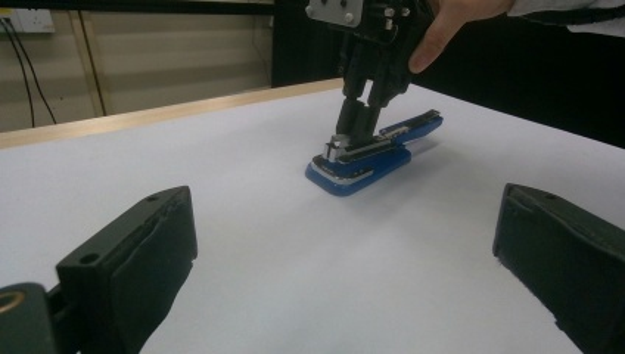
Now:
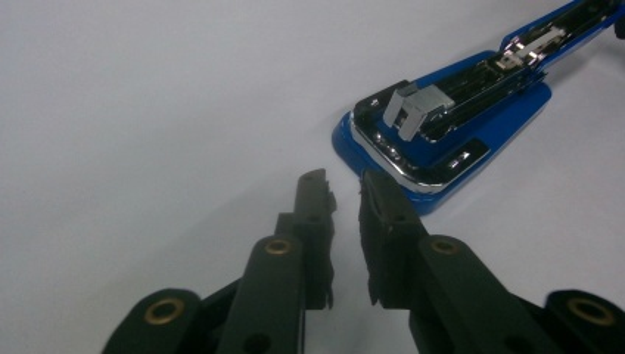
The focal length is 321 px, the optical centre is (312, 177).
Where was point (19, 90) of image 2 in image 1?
[169, 161]
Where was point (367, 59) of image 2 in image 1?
[321, 146]
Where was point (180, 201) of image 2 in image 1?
[242, 192]
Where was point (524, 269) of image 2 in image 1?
[392, 211]
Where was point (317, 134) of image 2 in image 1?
[298, 172]
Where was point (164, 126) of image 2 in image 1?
[230, 170]
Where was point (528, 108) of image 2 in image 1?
[397, 158]
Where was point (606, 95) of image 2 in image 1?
[446, 155]
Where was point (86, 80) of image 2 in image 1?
[194, 157]
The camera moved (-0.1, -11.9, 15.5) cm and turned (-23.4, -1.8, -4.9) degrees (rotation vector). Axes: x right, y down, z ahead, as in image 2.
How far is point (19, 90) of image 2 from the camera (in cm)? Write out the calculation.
Match in image 1: (169, 161)
Lens distortion: small
With the camera's turn undone = (169, 161) rotated by (23.4, 1.8, 4.9) degrees = (173, 6)
Disparity in x = 173 - 19 = 154 px
Pixels from centre = 173 - 312 = -139 px
Depth = (focal length × move right - pixels from centre × move ahead) / disparity = (321 × (-0.1) - (-139) × 15.5) / 154 = (-32.1 - (-2154.5)) / 154 = 2122.4 / 154 = 13.8 cm
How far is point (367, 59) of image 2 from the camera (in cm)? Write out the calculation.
Match in image 1: (321, 146)
Lens distortion: small
With the camera's turn undone = (321, 146) rotated by (23.4, 1.8, 4.9) degrees = (342, 1)
Disparity in y = 1 - 59 = -58 px
Pixels from centre = 1 - 177 = -176 px
Depth = (focal length × move down - pixels from centre × move ahead) / disparity = (321 × (-11.9) - (-176) × 15.5) / (-58) = (-3819.9 - (-2728)) / (-58) = -1091.9 / (-58) = 18.8 cm
